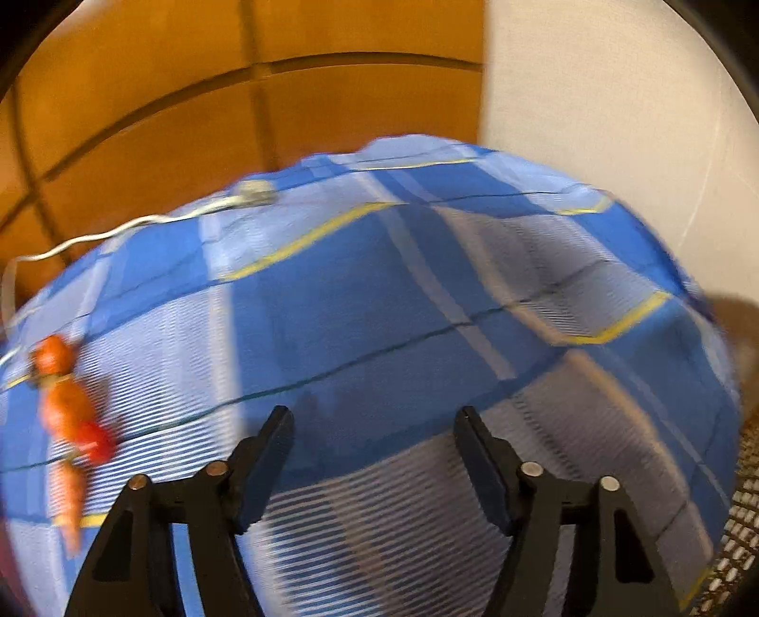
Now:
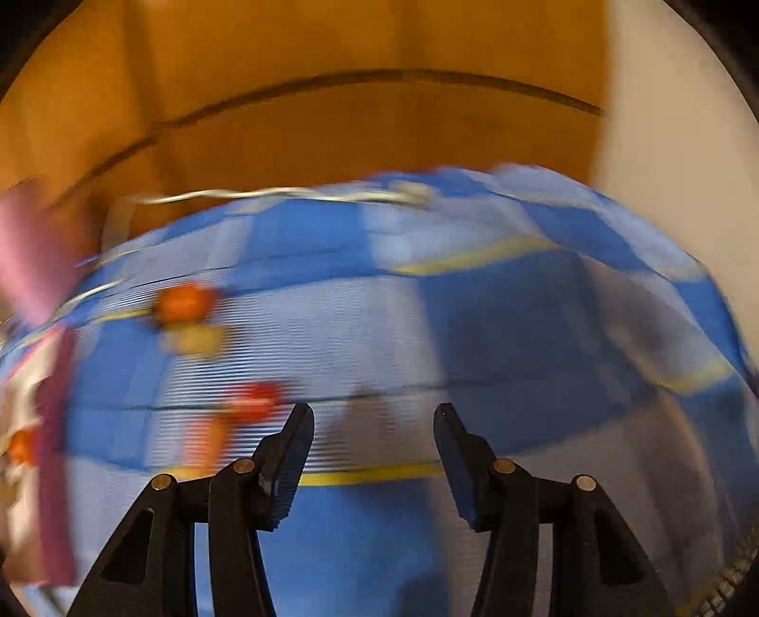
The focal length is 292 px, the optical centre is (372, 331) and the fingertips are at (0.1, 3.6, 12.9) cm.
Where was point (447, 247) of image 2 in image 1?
[275, 239]
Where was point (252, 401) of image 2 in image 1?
[90, 445]
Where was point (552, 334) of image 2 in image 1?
[398, 310]
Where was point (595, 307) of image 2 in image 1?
[468, 268]
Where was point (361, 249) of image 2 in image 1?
[195, 264]
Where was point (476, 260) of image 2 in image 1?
[300, 245]
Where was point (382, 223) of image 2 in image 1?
[213, 232]
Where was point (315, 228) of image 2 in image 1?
[161, 252]
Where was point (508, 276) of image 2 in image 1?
[339, 254]
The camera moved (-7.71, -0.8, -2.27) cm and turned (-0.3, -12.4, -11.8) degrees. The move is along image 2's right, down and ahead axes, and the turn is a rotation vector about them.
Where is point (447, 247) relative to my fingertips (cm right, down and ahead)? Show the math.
In image 1: (275, 239)
Lens distortion: too large to triangulate
Depth by eye ≈ 23.7 cm
Right of the camera ≈ 6.4 cm
Down from the camera ≈ -7.2 cm
From the fingertips = (right, down, depth) − fingertips = (6.4, -7.2, 23.7) − (0.1, 3.6, 12.9) = (6.3, -10.8, 10.8) cm
Is that point where the fingertips would close? no
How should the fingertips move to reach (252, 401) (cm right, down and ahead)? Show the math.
In image 1: (90, 445)
Lens distortion: too large to triangulate
Depth by eye ≈ 14.6 cm
Right of the camera ≈ -6.5 cm
Down from the camera ≈ 3.8 cm
From the fingertips = (right, down, depth) − fingertips = (-6.5, 3.8, 14.6) − (0.1, 3.6, 12.9) = (-6.6, 0.2, 1.7) cm
Is that point where the fingertips would close? no
